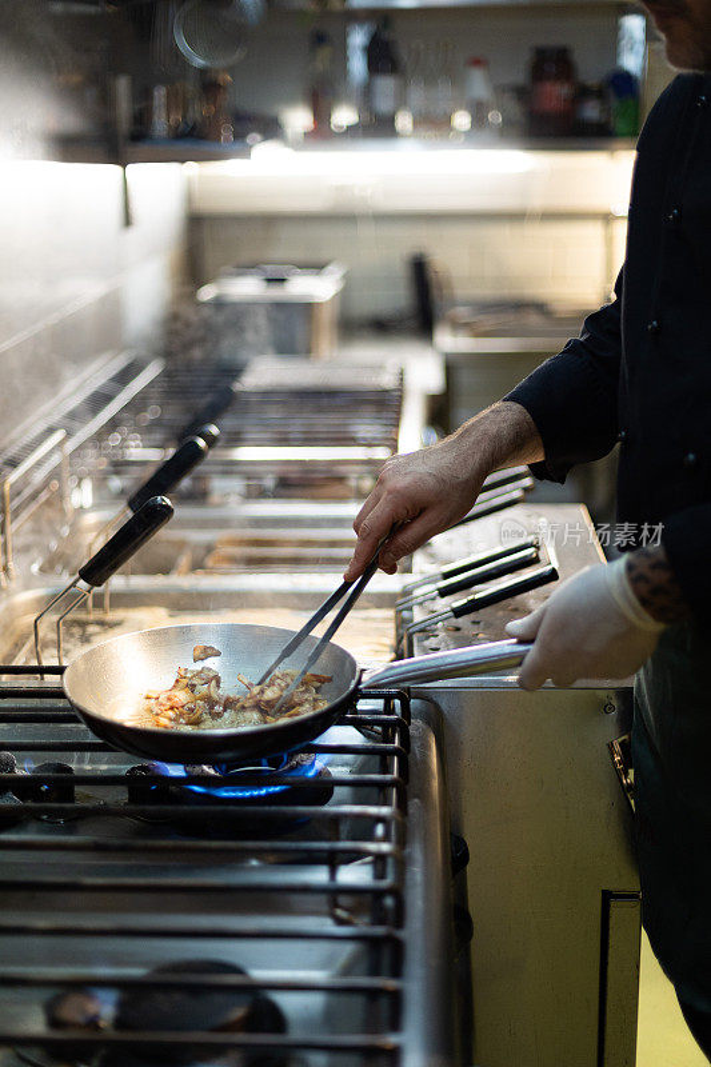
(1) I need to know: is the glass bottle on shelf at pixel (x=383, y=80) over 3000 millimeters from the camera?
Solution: Yep.
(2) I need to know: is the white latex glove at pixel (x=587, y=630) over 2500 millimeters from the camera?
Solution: Nope.
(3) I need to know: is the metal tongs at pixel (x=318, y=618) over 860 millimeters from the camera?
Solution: Yep.
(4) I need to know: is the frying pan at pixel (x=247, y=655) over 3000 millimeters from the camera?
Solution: Nope.
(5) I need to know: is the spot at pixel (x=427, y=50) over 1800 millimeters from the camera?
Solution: Yep.
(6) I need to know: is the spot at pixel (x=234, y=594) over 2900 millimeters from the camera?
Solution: Nope.
